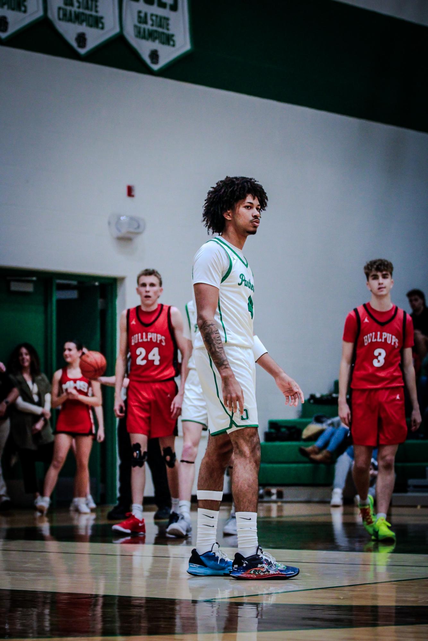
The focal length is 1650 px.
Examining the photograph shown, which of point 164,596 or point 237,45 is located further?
point 237,45

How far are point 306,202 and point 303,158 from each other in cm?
59

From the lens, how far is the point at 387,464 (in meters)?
10.4

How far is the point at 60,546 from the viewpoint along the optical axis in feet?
30.9

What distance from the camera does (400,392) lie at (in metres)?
10.5

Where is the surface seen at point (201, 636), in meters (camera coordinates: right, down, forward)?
(-0.03, 0.84, 4.40)

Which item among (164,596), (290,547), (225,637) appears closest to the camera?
(225,637)

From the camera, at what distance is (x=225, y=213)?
7271 millimetres

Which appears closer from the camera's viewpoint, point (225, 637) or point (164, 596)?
point (225, 637)

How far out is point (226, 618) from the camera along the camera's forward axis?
4.93 meters

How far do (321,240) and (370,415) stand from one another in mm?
11850

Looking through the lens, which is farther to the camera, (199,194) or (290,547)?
(199,194)

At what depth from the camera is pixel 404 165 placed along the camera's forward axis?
2393 cm

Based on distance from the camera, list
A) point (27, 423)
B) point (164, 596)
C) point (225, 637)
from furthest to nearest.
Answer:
point (27, 423)
point (164, 596)
point (225, 637)

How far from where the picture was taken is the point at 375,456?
62.0ft

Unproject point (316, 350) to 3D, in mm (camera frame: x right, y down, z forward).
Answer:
(1366, 405, 21926)

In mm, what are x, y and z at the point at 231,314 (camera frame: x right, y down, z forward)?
(75, -27, 6961)

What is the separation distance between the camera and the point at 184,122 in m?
20.0

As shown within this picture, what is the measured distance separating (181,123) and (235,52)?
1.58m

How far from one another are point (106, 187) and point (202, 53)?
8.84 feet

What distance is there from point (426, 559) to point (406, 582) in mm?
1639

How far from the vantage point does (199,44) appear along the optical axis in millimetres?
20259

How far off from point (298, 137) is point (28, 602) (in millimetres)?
16741
